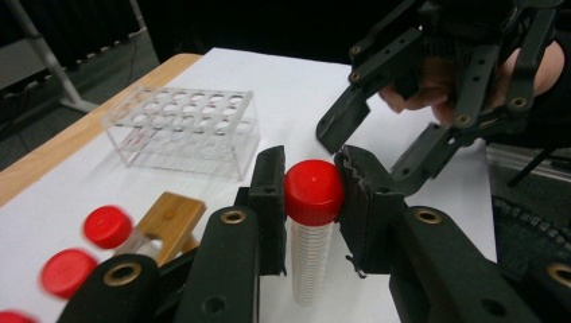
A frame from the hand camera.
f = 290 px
How much distance separates the camera from the red-capped tube at pixel (310, 222) in centimetres?
=> Approximately 9.0 centimeters.
Can you tell how far point (15, 222) is from the camera in centimetres?
=> Approximately 31.2 centimeters.
Has point (148, 241) got more than 40 centimeters of space between it and the camera? Yes or no?
=> No.
Point (407, 298) is how far from the camera in centimetres?
=> Approximately 6.9 centimeters.
From this vantage point, how far off is point (45, 112) in centimetres?
=> Approximately 160.7 centimeters.
From this vantage point, how far off is point (497, 61) in centimetres?
=> Approximately 15.8 centimeters.
